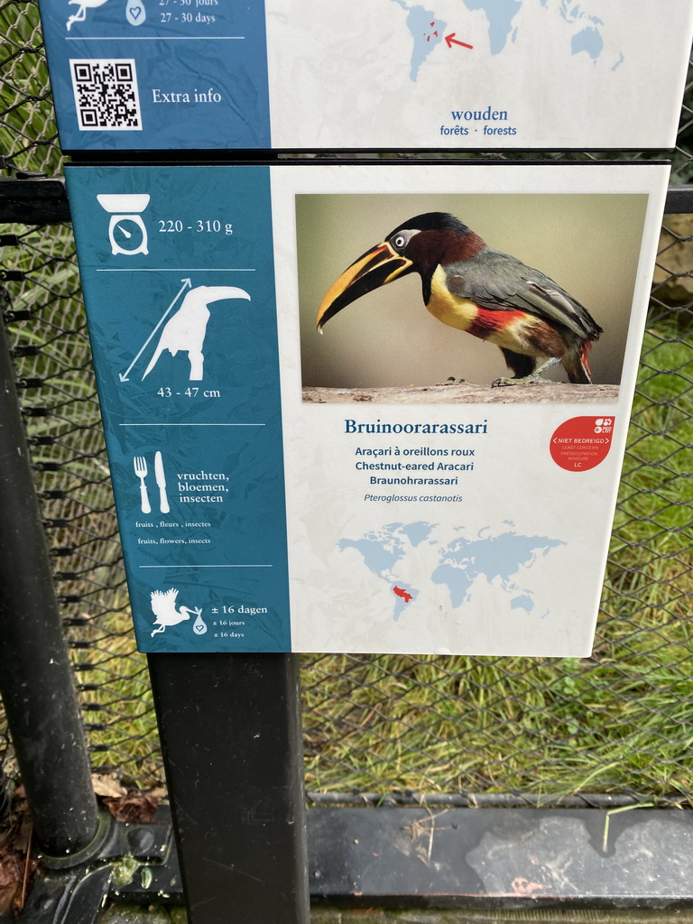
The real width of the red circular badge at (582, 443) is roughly 2.8 cm.
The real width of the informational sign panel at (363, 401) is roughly 21.3 cm.
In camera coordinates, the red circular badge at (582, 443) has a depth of 45.4 cm.
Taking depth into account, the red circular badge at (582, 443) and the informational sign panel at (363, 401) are 9.2 cm apart.
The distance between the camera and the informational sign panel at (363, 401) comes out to 44.7 cm.
